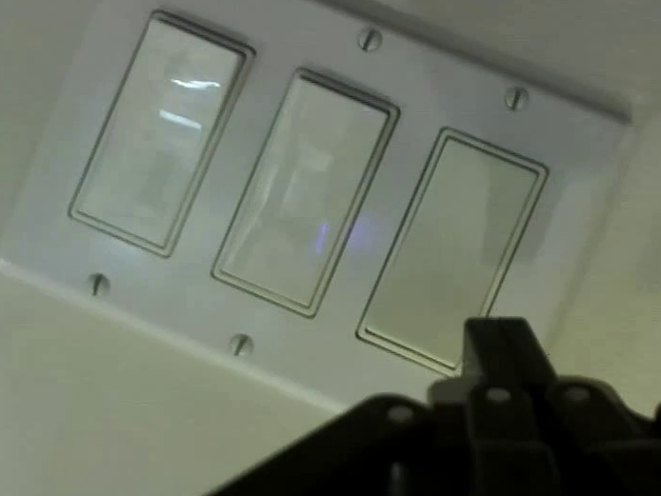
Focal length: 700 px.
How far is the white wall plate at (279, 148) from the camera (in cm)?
21.3
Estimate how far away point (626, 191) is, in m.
0.213
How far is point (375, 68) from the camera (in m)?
0.211
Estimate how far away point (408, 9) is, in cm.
21.4
